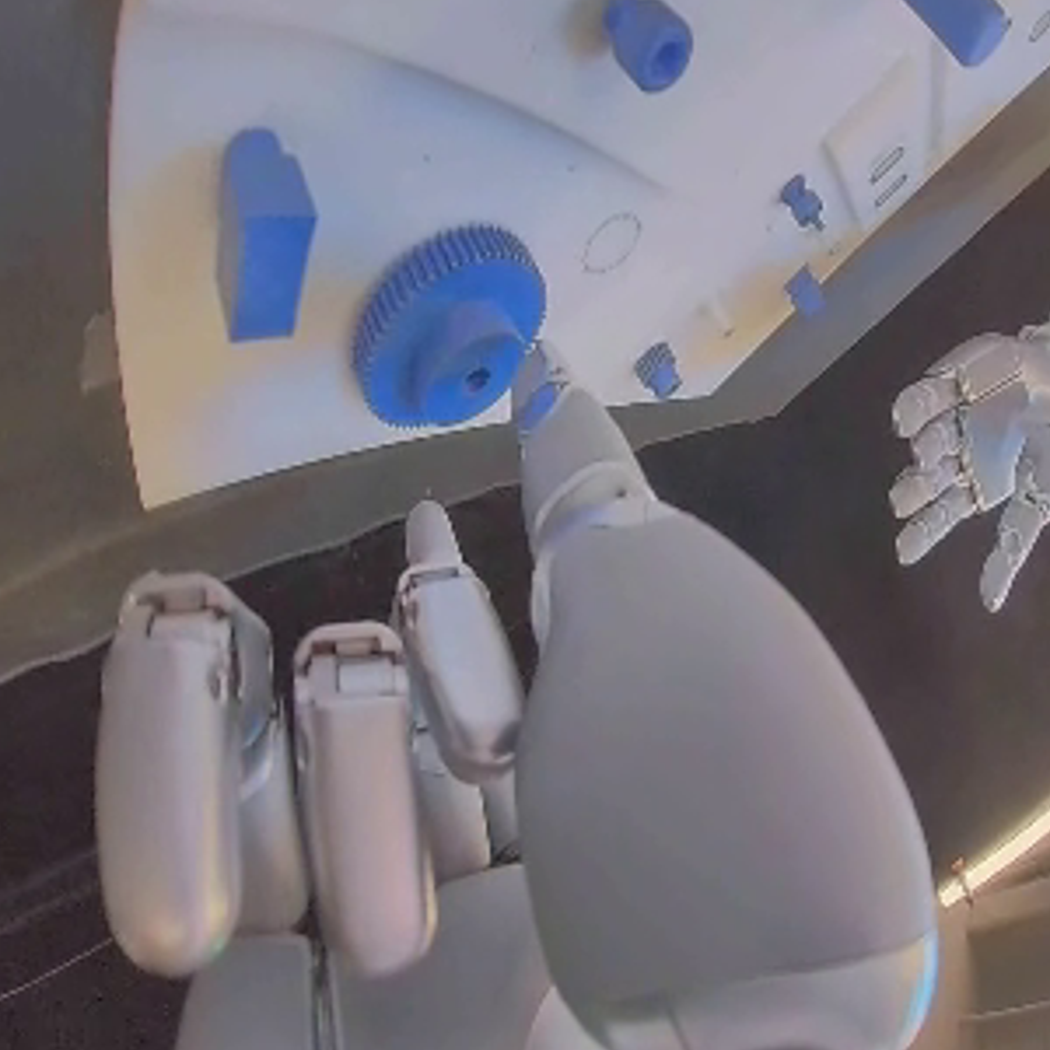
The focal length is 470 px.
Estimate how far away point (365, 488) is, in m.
0.199
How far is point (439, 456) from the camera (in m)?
0.216
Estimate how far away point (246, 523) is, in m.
0.159
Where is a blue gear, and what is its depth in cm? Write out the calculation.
Pixel: (446, 334)
Edge pixels: (395, 426), (500, 228)
Size in pixels = √((500 − 395)² + (426 − 228)²) = 224 px
True size ≈ 5.5 cm
Distance from the camera = focal length × true size / size in pixels = 470 × 5.5 / 224 = 11.5 cm
